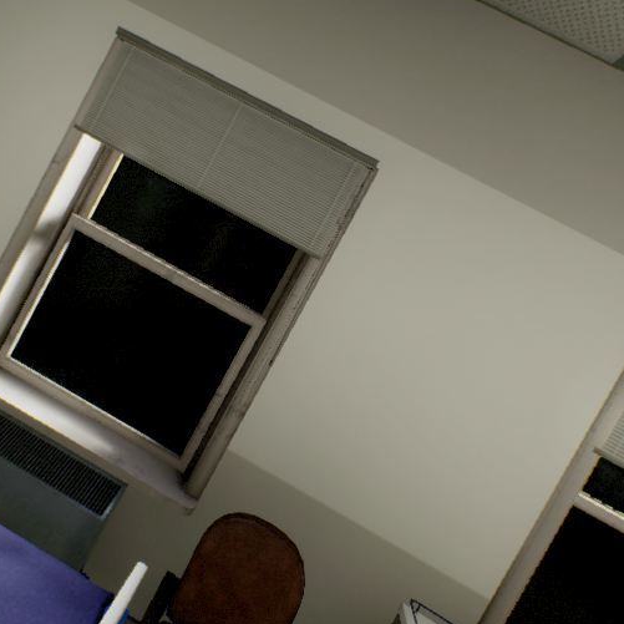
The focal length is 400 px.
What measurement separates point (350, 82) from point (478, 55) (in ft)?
1.88

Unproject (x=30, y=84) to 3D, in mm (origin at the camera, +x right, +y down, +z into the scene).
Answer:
(-1338, -1085, 1742)

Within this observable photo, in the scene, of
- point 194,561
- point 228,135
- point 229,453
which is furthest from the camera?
point 229,453

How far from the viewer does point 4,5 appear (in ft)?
5.64

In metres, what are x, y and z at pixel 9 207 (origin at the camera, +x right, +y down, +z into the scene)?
(-1.44, -0.50, 1.77)

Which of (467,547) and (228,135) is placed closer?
(228,135)

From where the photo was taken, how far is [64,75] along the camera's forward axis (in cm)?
174

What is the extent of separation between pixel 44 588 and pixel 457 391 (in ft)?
5.48

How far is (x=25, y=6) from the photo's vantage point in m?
1.72

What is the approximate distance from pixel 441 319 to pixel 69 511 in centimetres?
183

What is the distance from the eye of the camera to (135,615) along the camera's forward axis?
6.19 ft

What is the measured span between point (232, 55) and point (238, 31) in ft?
0.37

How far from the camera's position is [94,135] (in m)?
1.70

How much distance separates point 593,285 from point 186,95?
6.53ft

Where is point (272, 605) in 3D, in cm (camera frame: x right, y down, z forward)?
(-16, 109, 156)

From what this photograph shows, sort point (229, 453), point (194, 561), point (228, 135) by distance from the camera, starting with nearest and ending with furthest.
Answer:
point (194, 561), point (228, 135), point (229, 453)

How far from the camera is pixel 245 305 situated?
198cm

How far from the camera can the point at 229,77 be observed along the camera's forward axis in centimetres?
175

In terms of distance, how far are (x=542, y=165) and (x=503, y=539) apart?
1656 mm

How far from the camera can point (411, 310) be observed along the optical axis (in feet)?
5.97

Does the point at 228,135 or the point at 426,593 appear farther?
the point at 426,593

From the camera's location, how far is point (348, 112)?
1.77m
